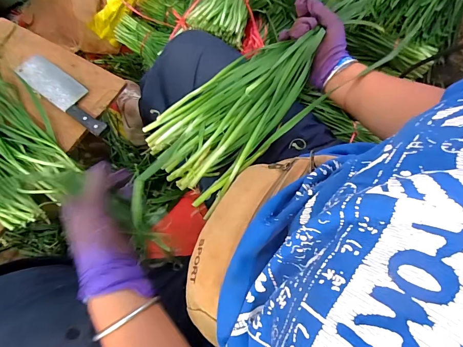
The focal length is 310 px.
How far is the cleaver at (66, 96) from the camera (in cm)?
64.8
